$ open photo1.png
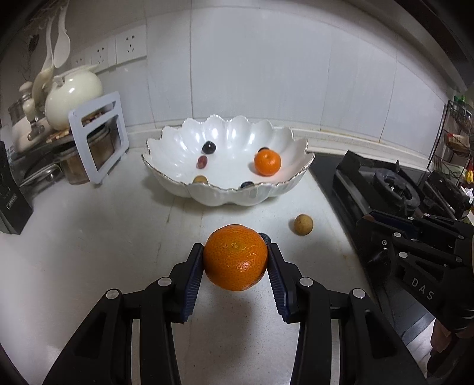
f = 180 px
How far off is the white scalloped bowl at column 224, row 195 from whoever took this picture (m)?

0.206 meters

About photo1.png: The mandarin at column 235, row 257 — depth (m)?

0.102 meters

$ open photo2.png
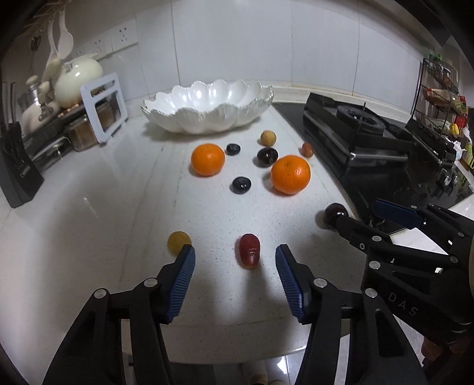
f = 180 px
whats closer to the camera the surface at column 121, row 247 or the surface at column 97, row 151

The surface at column 121, row 247

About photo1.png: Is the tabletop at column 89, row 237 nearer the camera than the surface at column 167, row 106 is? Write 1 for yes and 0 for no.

1

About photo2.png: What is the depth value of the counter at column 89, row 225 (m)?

0.188 meters

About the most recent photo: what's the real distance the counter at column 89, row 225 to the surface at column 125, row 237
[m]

0.076 meters

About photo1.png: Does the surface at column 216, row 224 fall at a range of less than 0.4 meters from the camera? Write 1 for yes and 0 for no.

1

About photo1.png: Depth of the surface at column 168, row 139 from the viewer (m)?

0.328 meters

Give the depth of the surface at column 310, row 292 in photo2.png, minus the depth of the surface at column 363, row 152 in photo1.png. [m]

-0.396 meters

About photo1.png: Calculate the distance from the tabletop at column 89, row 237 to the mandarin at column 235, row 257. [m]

0.253 meters

